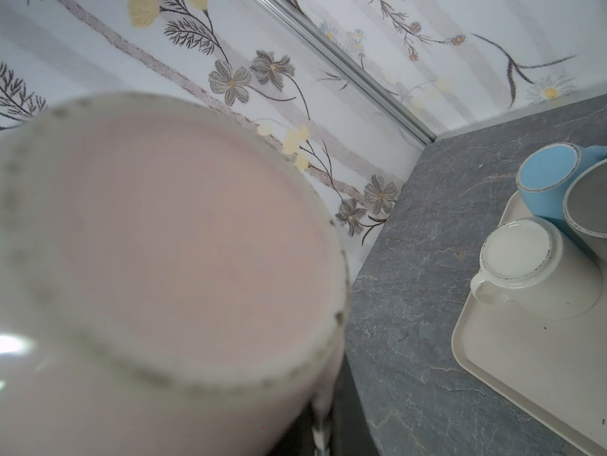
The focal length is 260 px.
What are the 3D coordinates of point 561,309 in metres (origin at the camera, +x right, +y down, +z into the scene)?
(0.271, 0.081, 0.253)

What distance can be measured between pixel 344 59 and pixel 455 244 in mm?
503

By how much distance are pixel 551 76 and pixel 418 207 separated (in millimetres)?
314

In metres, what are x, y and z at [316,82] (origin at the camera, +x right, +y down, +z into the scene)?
(0.037, -0.356, 0.658)

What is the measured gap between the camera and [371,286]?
2.018 ft

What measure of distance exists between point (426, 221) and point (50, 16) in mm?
866

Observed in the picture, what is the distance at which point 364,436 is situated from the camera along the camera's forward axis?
0.06 m

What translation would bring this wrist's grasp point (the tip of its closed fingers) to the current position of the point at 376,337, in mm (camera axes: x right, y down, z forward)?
(144, 159, 424)

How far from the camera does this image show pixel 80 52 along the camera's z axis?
0.56 m

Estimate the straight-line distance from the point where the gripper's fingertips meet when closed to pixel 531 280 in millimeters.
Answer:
264

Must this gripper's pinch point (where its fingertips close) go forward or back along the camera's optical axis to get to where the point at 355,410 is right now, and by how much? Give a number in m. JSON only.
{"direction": "back", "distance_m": 0.028}

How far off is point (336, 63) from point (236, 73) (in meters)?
0.25

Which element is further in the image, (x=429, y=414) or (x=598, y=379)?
(x=429, y=414)

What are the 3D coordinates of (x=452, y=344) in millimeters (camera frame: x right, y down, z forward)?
(211, 153, 353)

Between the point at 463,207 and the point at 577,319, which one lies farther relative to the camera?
the point at 463,207

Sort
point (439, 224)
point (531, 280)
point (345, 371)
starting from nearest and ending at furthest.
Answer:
point (345, 371) < point (531, 280) < point (439, 224)

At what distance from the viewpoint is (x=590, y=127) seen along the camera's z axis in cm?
32.7

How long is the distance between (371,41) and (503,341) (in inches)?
23.40

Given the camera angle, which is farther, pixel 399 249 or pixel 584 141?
pixel 399 249

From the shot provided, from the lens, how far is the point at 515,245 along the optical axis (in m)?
0.27

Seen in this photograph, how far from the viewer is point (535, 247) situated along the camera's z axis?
0.806 feet

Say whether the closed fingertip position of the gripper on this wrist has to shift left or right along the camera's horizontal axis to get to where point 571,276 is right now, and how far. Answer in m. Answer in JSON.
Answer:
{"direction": "right", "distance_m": 0.256}

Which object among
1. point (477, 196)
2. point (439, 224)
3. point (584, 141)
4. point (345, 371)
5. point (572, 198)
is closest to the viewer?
point (345, 371)

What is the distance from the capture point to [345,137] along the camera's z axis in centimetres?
69.3

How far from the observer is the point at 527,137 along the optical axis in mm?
412

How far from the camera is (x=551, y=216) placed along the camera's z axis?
0.25 meters

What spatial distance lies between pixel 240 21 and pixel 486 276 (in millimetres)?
701
